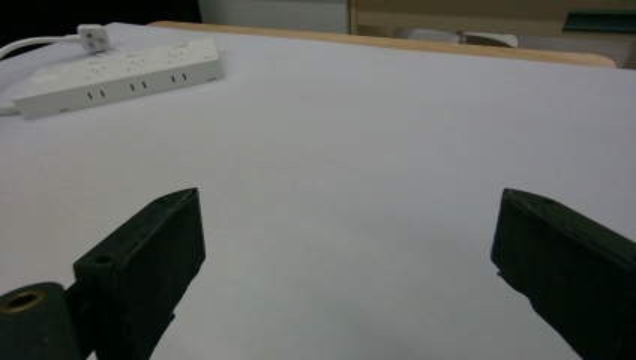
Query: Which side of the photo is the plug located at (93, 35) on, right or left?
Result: Left
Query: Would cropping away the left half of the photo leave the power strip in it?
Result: No
